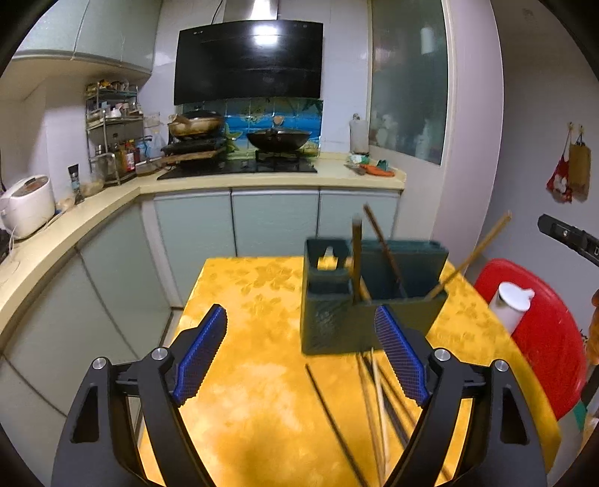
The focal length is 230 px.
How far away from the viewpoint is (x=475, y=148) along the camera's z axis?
60.5 cm

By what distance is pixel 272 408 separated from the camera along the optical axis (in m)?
0.246

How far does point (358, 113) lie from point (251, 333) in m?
1.420

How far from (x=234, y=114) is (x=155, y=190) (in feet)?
2.306

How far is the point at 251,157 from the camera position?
4.110ft

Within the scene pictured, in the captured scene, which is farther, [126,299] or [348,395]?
[126,299]

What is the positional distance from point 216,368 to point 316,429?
0.167m

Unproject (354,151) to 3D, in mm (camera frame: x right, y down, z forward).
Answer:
(342, -599, 1303)

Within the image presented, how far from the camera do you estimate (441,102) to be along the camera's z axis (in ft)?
1.911

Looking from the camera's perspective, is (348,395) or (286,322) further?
(286,322)

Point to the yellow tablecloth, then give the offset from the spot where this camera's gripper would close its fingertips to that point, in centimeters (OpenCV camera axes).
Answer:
(243, 300), offset (-10.5, 6.3, 29.5)

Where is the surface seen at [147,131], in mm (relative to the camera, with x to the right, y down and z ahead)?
(-979, -762, 1114)

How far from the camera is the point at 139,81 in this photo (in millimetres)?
894

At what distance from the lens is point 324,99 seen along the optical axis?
1.194 meters

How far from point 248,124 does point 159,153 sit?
1.908ft

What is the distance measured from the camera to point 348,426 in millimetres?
222

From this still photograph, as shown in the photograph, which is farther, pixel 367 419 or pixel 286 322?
pixel 286 322

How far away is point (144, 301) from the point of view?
2.882ft

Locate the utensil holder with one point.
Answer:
(371, 300)
